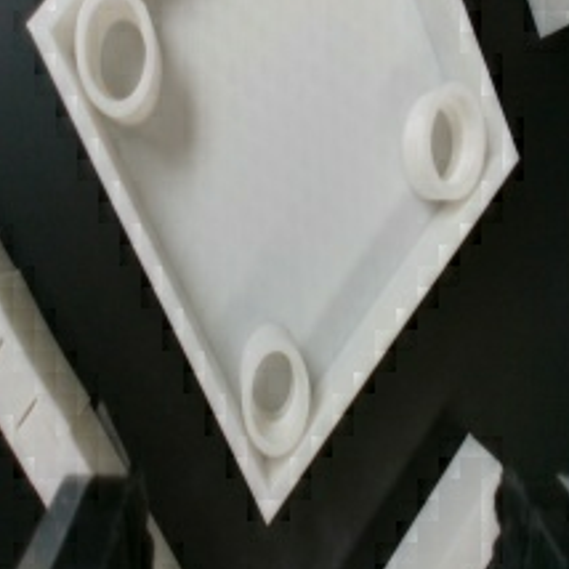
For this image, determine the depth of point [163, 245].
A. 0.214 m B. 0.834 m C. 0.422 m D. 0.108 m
A

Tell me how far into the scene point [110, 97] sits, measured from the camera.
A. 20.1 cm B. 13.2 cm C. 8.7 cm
A

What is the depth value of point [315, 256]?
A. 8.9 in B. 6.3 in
A

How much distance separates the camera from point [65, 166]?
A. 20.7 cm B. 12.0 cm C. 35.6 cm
A

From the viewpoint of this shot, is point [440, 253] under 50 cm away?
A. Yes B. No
A

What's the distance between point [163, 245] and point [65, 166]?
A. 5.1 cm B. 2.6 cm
A

